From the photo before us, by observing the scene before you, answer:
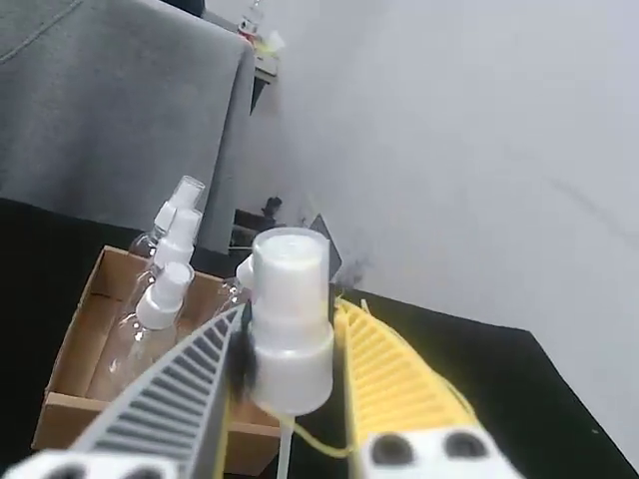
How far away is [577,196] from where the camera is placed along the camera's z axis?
0.866 metres

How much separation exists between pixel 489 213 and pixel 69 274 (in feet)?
2.864

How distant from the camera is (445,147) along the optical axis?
1.184m

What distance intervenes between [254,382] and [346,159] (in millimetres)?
1486

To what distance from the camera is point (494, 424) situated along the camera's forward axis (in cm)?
56.1

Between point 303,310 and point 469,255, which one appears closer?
point 303,310

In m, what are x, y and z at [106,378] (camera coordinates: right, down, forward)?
(-0.151, 0.108, 0.341)

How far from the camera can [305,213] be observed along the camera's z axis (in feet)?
5.744

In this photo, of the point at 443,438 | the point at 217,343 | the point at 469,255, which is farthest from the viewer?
the point at 469,255

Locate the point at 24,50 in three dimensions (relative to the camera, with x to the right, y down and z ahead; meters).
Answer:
(-0.352, -0.228, 0.562)

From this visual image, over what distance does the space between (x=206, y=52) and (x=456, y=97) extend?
0.767 m

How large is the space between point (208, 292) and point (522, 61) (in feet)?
3.153

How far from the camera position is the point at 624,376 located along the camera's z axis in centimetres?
73.4

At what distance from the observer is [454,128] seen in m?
1.170

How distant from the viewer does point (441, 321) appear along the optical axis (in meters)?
0.723

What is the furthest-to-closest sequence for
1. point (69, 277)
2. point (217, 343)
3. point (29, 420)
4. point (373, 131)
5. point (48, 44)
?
point (373, 131) → point (48, 44) → point (69, 277) → point (29, 420) → point (217, 343)

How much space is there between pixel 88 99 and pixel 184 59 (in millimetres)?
140

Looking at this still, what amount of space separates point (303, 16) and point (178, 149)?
1678mm

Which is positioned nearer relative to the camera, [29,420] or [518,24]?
[29,420]

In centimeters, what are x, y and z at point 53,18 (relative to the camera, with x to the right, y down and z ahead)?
(-31.4, -26.6, 55.8)

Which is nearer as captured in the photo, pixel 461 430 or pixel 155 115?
pixel 461 430

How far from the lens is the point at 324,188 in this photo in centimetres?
165.4

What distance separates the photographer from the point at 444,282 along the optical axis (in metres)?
1.084
